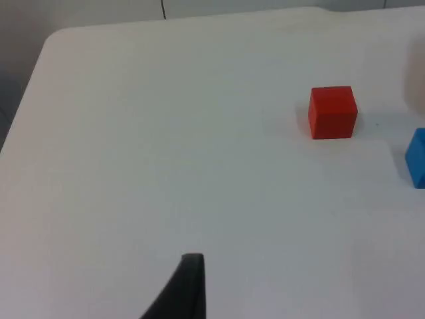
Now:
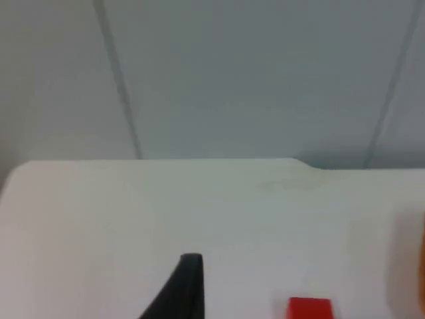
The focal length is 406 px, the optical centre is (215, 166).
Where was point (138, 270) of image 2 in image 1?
[172, 95]
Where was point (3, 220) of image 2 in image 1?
[44, 70]
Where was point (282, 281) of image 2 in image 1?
[306, 93]
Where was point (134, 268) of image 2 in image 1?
[168, 94]
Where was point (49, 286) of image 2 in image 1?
[93, 110]
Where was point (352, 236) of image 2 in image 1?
[371, 57]
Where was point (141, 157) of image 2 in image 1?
[165, 17]
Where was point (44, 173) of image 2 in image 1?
[76, 35]
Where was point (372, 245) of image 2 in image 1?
[391, 62]
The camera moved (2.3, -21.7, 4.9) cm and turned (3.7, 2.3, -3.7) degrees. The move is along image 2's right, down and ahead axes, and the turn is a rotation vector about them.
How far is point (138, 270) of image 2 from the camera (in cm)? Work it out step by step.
Match in image 1: (172, 95)
Lens distortion: small
Without the rotation = (172, 95) rotated by (-3.7, -2.3, 3.7) degrees = (160, 118)
Shift in y = 118 - 270 = -152 px
Pixels from centre = 118 - 166 = -48 px
Depth = (focal length * move down - pixels from centre * move ahead) / shift = (406 * (-21.7) - (-48) * 4.9) / (-152) = (-8810.2 - (-235.2)) / (-152) = -8575 / (-152) = 56.4 cm
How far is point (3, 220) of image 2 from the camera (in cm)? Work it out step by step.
Match in image 1: (44, 70)
Lens distortion: small
Without the rotation = (44, 70) rotated by (-3.7, -2.3, 3.7) degrees = (33, 85)
Shift in y = 85 - 220 = -135 px
Pixels from centre = 85 - 166 = -81 px
Depth = (focal length * move down - pixels from centre * move ahead) / shift = (406 * (-21.7) - (-81) * 4.9) / (-135) = (-8810.2 - (-396.9)) / (-135) = -8413.3 / (-135) = 62.3 cm
